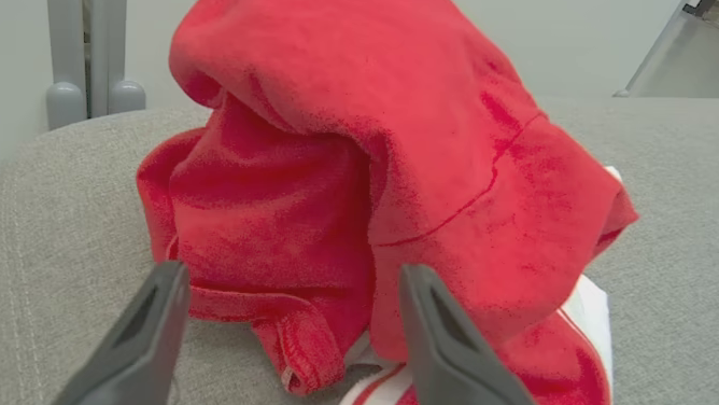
Checking the spot at pixel (38, 203) against the spot at pixel (712, 140), the farther from the camera turns out to be the spot at pixel (712, 140).
The spot at pixel (38, 203) lies at a distance from the spot at pixel (388, 42) of about 21.6 centimetres.
The real-world distance between the spot at pixel (567, 339) and the spot at pixel (636, 150) is approximately 35.2 centimetres.
The spot at pixel (421, 240) lies at roughly 14.0 centimetres from the camera.
The extra depth of the spot at pixel (636, 150) over the spot at pixel (567, 339) is 30.1 centimetres.
Of the spot at pixel (388, 42) and the spot at pixel (104, 46), the one sitting further away is the spot at pixel (104, 46).
